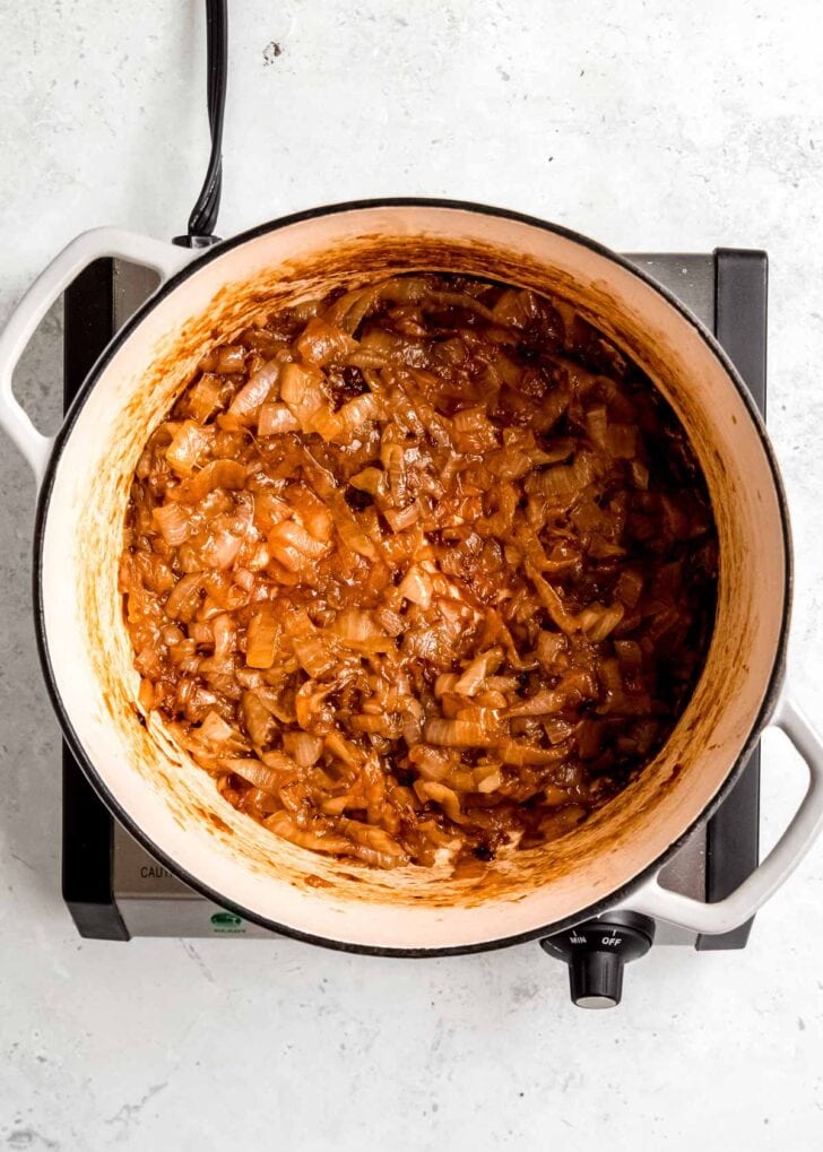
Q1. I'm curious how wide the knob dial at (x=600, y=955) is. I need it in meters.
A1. 0.038 m

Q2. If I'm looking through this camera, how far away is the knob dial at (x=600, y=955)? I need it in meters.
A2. 0.615 m

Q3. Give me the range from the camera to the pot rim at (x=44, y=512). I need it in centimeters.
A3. 54.9 cm

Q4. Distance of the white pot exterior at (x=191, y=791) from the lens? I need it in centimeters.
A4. 60.7 cm

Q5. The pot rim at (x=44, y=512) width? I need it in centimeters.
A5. 24.3 cm

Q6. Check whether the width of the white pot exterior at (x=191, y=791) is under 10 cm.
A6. no

